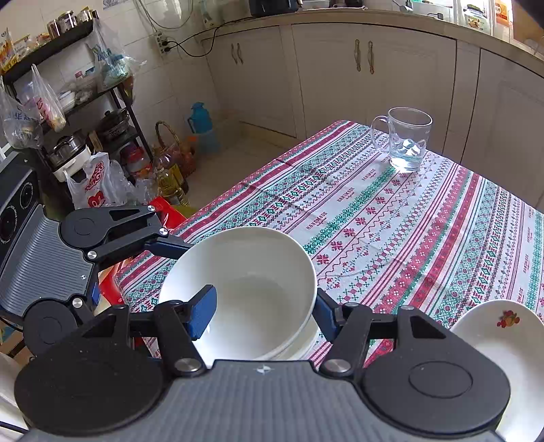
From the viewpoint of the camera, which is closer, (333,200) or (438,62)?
(333,200)

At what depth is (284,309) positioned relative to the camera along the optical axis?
0.159 metres

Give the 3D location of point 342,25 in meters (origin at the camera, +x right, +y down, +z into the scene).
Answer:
(0.317, -0.832, 0.723)

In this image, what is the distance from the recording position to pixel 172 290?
15.5 centimetres

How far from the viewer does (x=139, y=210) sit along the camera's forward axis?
19.9 centimetres

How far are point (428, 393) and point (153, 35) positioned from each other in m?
1.892

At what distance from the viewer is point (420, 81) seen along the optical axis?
66.9cm

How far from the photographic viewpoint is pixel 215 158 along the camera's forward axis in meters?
1.629

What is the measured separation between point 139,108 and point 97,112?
0.294 metres

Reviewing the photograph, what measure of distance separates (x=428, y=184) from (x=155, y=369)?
45.1 centimetres

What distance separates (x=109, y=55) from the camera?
796mm

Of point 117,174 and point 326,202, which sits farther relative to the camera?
point 117,174

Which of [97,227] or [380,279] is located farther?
[380,279]

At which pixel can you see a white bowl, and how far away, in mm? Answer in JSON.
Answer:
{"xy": [252, 288], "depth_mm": 178}

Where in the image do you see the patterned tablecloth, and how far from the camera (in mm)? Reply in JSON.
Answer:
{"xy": [408, 221], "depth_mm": 321}

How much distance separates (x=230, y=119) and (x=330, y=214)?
153.5cm

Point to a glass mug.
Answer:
[404,139]

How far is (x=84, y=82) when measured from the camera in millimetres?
892

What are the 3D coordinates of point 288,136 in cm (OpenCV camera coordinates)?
(15.4, -58.6, 146.1)

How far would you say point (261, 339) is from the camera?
15.4 centimetres

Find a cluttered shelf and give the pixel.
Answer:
(67, 119)
